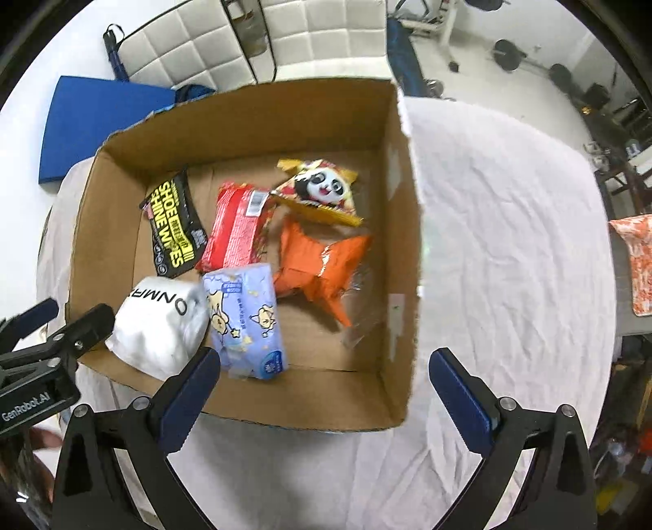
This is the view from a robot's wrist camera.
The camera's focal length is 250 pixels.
Operator: Between pixel x=442, y=314 and the yellow panda bag at x=320, y=191, which is nearer the lens? Return JSON.
Robot: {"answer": "yellow panda bag at x=320, y=191"}
Operator: Estimate the distance between the camera and the orange bag at x=318, y=268. I need it in inches. Return JSON.
Robot: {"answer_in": 7.6}
Operator: How far away does the white cloth at x=509, y=265 sit from the point where this was shot? I need it in inches. Return JSON.
Robot: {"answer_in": 9.1}
Operator: Would you say the light blue tissue pack at x=244, y=318 lies more than 5 in from where the camera is? Return JSON.
Robot: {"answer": true}
Operator: depth from camera for the black shoe wipes pack at x=171, y=228
I need it in inches. Return JSON.
Robot: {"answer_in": 9.5}
Operator: Which one is more in the foreground, the white pack at x=157, y=321 or the red packet at x=236, y=232? Return JSON.
Robot: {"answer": "white pack"}
Operator: distance camera pixel x=344, y=299
I need it in inches. Return JSON.
Robot: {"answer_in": 9.3}
Operator: Out of pixel x=194, y=400 and the open cardboard box at x=401, y=253, which is closer in? Return JSON.
Robot: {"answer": "pixel x=194, y=400"}
